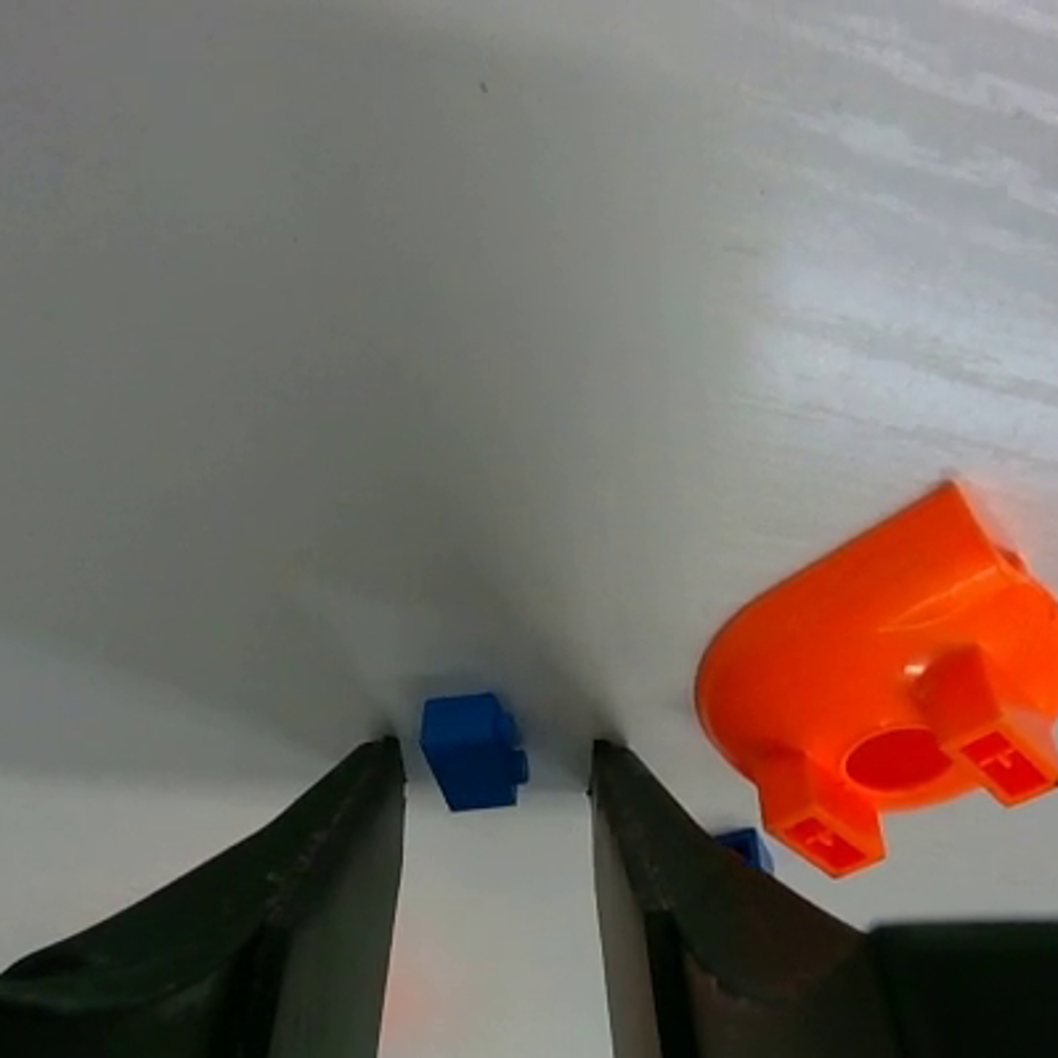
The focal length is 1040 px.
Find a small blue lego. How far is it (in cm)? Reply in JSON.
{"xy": [468, 733], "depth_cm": 13.7}
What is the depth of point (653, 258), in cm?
9.5
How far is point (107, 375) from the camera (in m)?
0.106
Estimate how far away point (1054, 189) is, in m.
0.089
